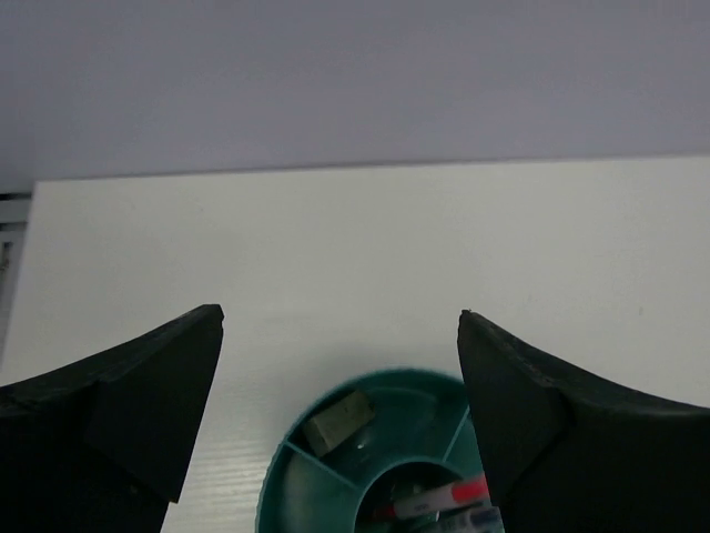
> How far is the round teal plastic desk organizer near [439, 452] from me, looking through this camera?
The photo places the round teal plastic desk organizer near [439, 452] at a depth of 21.2 cm.
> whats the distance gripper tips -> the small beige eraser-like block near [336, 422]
The gap between the jaw tips and the small beige eraser-like block near [336, 422] is about 10.6 cm.
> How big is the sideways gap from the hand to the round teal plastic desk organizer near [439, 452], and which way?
The left/right displacement of the round teal plastic desk organizer near [439, 452] relative to the tool tip is 4.8 cm right.
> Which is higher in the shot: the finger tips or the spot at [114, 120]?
In the shot, the spot at [114, 120] appears higher than the finger tips.
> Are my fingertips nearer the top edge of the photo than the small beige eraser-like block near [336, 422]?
Yes.
